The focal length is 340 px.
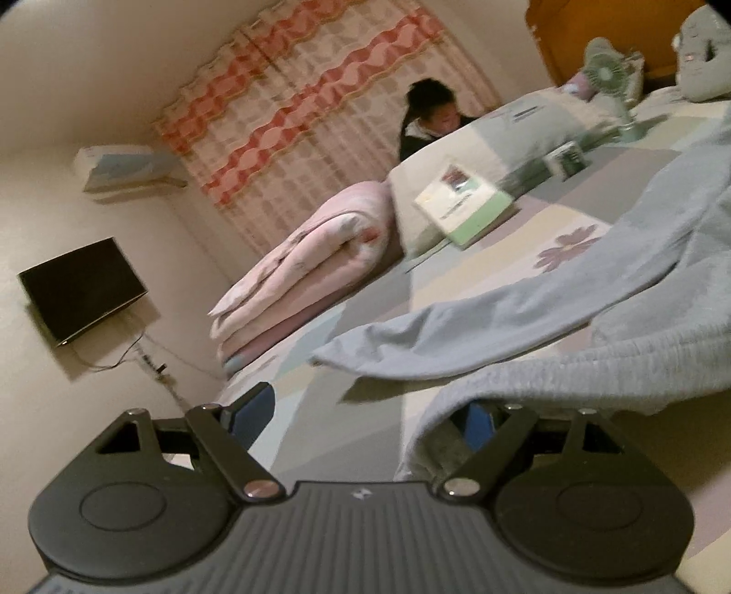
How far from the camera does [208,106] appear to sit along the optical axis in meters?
2.256

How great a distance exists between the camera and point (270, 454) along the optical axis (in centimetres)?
49.2

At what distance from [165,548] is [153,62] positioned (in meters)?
2.836

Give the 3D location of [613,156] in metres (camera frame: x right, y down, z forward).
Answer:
(0.521, -0.314, 0.505)

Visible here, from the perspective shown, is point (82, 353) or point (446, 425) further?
point (82, 353)

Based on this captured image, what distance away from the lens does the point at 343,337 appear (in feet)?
1.561

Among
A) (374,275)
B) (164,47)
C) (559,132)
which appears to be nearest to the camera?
(559,132)

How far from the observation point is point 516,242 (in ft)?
1.780

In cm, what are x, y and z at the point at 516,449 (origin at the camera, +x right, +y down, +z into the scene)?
(3.7, 3.4, 7.1)

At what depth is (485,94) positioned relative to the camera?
6.587 ft

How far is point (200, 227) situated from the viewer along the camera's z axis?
2572mm

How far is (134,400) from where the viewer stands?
1378 millimetres

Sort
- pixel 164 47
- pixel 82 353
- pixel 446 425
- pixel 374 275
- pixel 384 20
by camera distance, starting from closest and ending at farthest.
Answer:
pixel 446 425 → pixel 374 275 → pixel 82 353 → pixel 164 47 → pixel 384 20

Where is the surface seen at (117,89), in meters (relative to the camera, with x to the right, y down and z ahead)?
(-1.740, -1.566, 1.575)

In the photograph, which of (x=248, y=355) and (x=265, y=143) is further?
(x=265, y=143)

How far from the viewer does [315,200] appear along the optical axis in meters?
2.481

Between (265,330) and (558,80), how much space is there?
1.816 m

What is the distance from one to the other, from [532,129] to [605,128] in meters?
0.196

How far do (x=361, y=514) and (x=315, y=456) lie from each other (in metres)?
0.385

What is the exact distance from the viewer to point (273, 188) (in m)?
2.479

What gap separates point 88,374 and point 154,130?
2.328 metres

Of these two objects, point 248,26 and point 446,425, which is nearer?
point 446,425

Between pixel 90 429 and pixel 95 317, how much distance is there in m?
0.549
